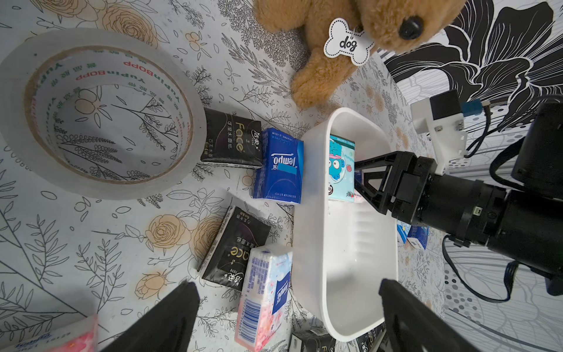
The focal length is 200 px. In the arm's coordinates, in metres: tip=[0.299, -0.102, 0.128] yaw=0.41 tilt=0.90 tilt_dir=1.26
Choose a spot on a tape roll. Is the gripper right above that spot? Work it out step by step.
Tape roll: at (102, 119)
Where the gripper would land: (210, 255)
Offset right in the picture ~ -0.082 m
Offset up in the picture ~ 0.101 m
Picture right, in the arm's axes = (cos(yaw), sin(yaw)) = (cos(0.41), sin(0.41)) = (0.917, 0.399)
Picture up, in the arm's axes = (-sin(yaw), cos(yaw)) = (-0.399, 0.917)
Move = offset right * picture right + offset up * picture up = -0.082 * (0.917, 0.399) + 0.101 * (-0.399, 0.917) = (-0.115, 0.060) m
Target = tip + move = (0.299, -0.102) + (-0.115, 0.060) = (0.184, -0.042) m
Distance to move = sqrt((-0.115)**2 + 0.060**2) = 0.130 m
Lined up (within 0.02 m)? 0.130 >= 0.02, so no
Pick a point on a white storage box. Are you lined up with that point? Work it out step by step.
White storage box: at (344, 237)
Where the gripper would land: (210, 255)
Offset right in the picture ~ 0.218 m
Offset up in the picture ~ -0.005 m, after correcting for the viewing angle (in raw pixels, the point is above the landing spot)
Picture right, in the arm's axes = (cos(yaw), sin(yaw)) = (cos(0.41), sin(0.41)) = (0.917, 0.399)
Picture up, in the arm's axes = (-sin(yaw), cos(yaw)) = (-0.399, 0.917)
Move = offset right * picture right + offset up * picture up = 0.218 * (0.917, 0.399) + (-0.005) * (-0.399, 0.917) = (0.202, 0.082) m
Target = tip + move = (0.299, -0.102) + (0.202, 0.082) = (0.501, -0.020) m
Distance to move = sqrt(0.202**2 + 0.082**2) = 0.218 m
Lined up (within 0.02 m)? 0.218 >= 0.02, so no
